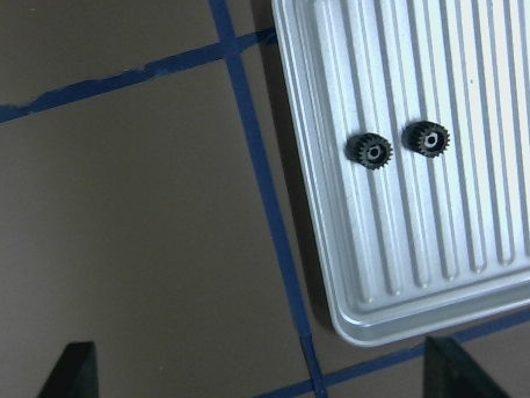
- How far do I need to slide sideways to line up with the small black toothed bearing gear @ column 370, row 150?
- The TCP must translate sideways to align with the small black toothed bearing gear @ column 370, row 150, by 8.2 centimeters to the right.
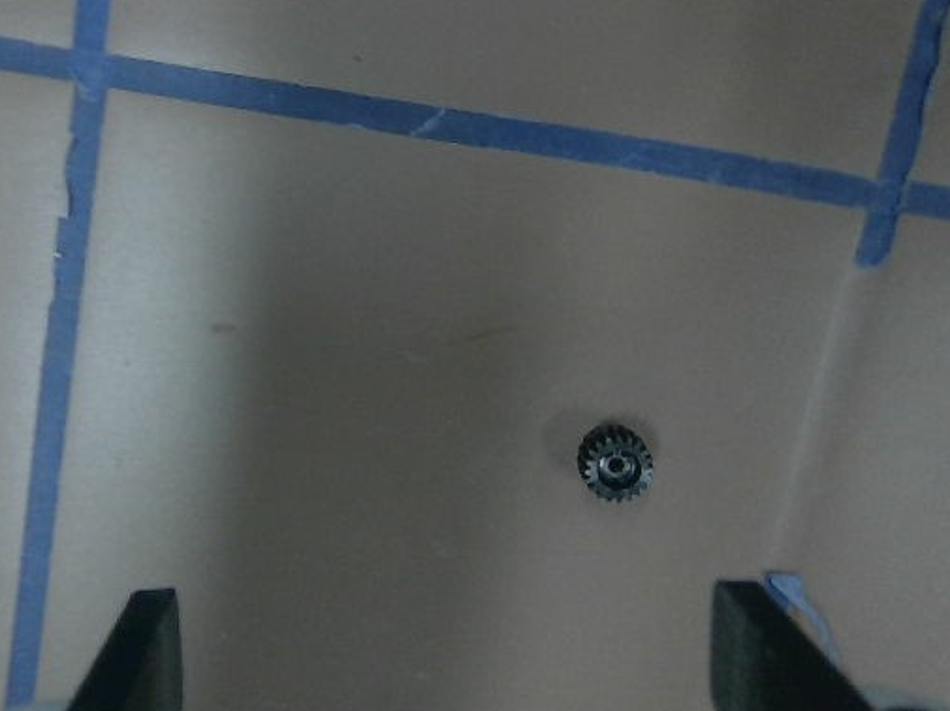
- How far do I need to slide sideways to line up with the small black toothed bearing gear @ column 616, row 461?
- The TCP must translate sideways to align with the small black toothed bearing gear @ column 616, row 461, by 6.3 centimeters to the right.
